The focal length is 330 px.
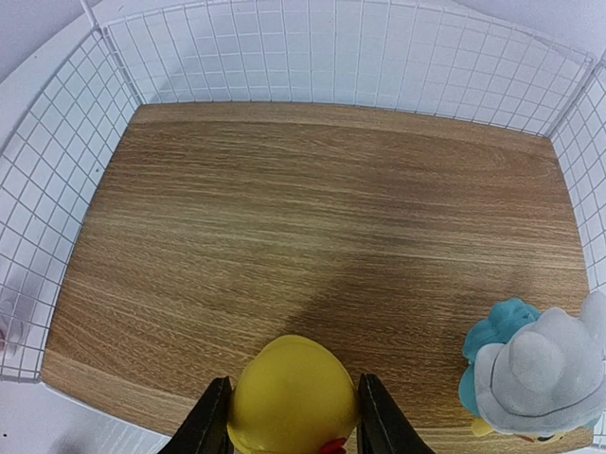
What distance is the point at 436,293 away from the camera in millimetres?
134

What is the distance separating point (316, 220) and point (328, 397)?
3.63 inches

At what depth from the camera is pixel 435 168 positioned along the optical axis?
16.2cm

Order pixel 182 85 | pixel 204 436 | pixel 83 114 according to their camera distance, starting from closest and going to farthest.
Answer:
1. pixel 204 436
2. pixel 83 114
3. pixel 182 85

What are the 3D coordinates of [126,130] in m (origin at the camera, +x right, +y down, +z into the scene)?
(-0.115, -0.066, 0.194)

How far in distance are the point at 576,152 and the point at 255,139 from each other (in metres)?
0.199

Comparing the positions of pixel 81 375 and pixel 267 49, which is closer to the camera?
pixel 81 375

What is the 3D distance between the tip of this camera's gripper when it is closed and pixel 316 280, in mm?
56

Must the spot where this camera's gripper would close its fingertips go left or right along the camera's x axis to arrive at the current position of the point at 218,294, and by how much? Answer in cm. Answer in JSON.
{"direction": "left", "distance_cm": 3.4}

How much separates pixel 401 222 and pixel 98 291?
156 mm

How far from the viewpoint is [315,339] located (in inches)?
5.09

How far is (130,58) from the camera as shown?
16.9cm

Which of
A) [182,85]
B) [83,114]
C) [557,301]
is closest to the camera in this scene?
[557,301]

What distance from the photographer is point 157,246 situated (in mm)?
153

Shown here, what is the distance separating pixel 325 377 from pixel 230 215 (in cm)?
10.1

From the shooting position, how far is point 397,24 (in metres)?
0.135

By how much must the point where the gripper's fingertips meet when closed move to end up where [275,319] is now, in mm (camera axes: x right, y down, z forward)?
(-8, -13, 41)

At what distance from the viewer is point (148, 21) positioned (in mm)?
145

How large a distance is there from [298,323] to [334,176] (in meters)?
0.076

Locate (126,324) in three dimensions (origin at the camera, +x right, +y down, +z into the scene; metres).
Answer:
(-0.081, 0.046, 0.136)

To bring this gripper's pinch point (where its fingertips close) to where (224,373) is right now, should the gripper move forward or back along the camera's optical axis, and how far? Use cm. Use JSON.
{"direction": "forward", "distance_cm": 3.2}

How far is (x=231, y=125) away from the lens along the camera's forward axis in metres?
0.186

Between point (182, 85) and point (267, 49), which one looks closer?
point (267, 49)

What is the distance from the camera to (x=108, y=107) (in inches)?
6.80

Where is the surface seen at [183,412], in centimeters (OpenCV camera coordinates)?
(-4.8, 7.9, 11.8)

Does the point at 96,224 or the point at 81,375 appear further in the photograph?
the point at 96,224

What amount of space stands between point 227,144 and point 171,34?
74 millimetres
